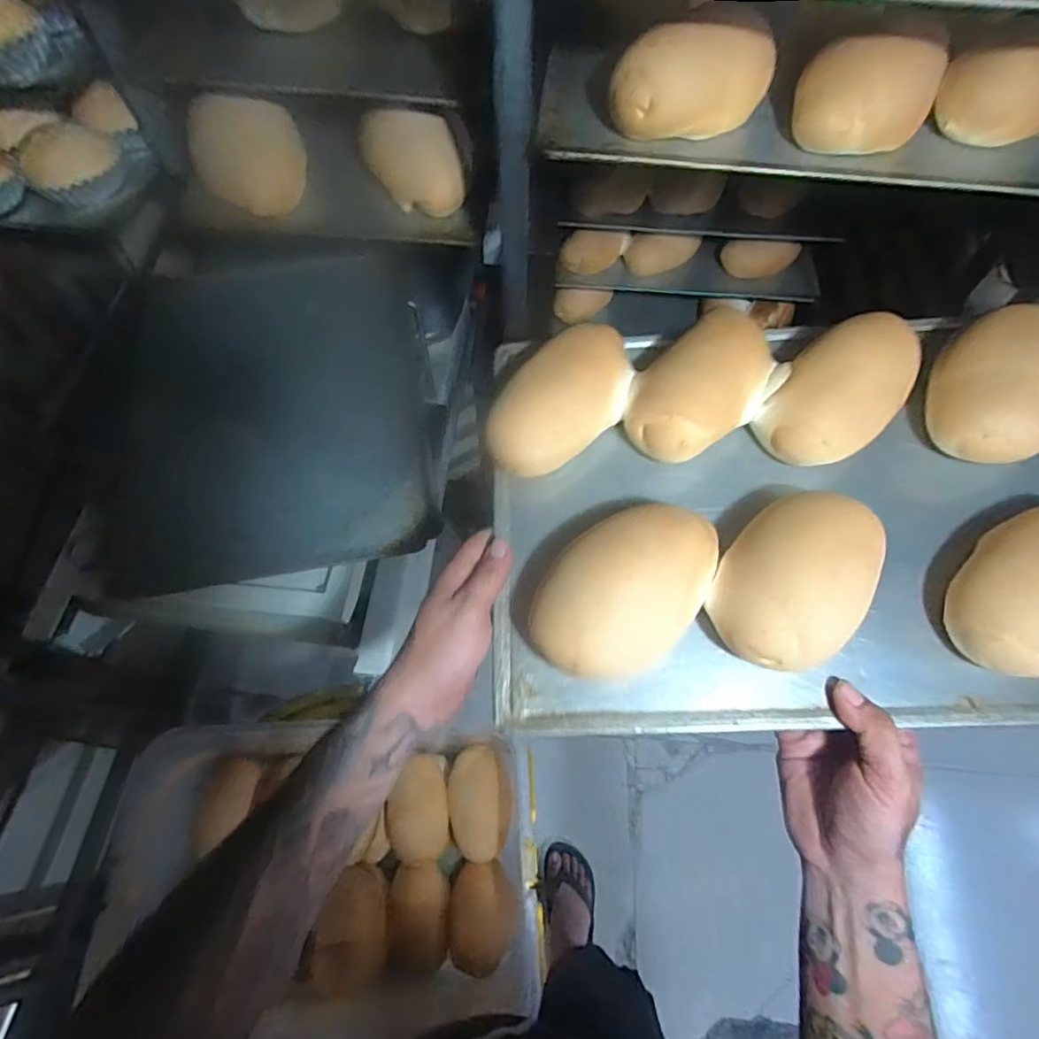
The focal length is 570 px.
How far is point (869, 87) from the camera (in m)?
0.38
